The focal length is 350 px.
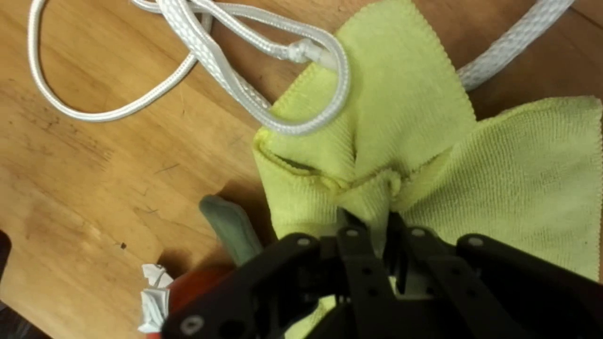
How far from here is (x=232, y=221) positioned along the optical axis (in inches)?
8.43

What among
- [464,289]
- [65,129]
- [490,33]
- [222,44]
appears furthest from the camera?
[65,129]

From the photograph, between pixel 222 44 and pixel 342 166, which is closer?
pixel 342 166

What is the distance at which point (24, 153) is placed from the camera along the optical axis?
293 millimetres

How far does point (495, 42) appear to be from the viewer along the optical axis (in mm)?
189

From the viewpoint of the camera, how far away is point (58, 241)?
0.311 meters

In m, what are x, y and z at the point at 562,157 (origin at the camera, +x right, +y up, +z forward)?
(0.119, 0.006, 0.158)

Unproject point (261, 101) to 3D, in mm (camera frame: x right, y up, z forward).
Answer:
(-26, 44, 219)

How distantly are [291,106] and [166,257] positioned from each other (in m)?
0.191

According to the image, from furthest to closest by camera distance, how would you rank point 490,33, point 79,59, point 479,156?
1. point 79,59
2. point 490,33
3. point 479,156

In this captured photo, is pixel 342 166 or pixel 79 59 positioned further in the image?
pixel 79 59

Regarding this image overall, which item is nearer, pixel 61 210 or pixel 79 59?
pixel 79 59

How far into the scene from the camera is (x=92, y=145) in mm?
275

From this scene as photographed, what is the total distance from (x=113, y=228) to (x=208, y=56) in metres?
0.176

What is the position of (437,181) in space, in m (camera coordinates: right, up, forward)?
(0.063, -0.005, 0.161)

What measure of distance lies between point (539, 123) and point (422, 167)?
0.053 metres

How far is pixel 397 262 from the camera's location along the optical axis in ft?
0.440

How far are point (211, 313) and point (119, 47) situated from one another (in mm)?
228

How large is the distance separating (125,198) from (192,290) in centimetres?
11.0

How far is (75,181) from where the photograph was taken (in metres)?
0.288

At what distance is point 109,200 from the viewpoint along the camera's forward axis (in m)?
0.286

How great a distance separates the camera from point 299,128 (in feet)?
0.550

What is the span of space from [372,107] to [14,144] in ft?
1.003
